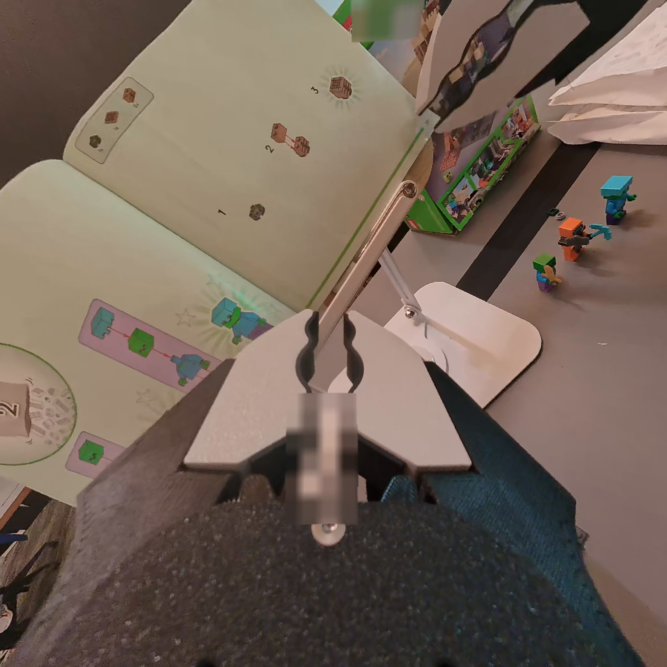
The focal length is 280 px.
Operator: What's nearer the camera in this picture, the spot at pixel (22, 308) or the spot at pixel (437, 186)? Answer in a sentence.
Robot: For the spot at pixel (22, 308) versus the spot at pixel (437, 186), closer to the camera is the spot at pixel (22, 308).
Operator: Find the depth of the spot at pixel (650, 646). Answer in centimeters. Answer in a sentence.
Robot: The spot at pixel (650, 646) sits 15.3 centimetres from the camera.
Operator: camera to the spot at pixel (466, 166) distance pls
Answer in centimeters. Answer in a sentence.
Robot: Measured from the camera, the spot at pixel (466, 166) is 35.9 centimetres away.
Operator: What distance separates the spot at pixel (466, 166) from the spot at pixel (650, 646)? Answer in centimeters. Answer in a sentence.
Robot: The estimated distance from the spot at pixel (650, 646) to the spot at pixel (466, 166) is 43.7 centimetres.
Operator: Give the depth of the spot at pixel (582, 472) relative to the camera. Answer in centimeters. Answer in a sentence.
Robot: Seen from the camera, the spot at pixel (582, 472) lies at a depth of 20.2 centimetres.
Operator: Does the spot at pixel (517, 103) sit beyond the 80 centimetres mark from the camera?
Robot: no
